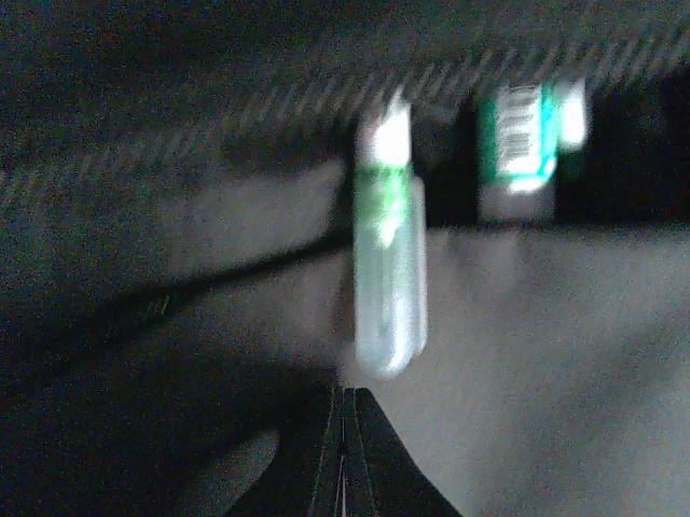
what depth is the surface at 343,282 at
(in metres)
0.092 m.
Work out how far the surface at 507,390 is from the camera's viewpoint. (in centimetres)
10.2 cm.
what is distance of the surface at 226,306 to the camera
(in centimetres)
8.6 cm.
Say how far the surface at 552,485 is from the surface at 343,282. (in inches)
3.3 in.
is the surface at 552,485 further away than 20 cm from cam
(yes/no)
No.
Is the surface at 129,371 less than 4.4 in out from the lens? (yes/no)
Yes.
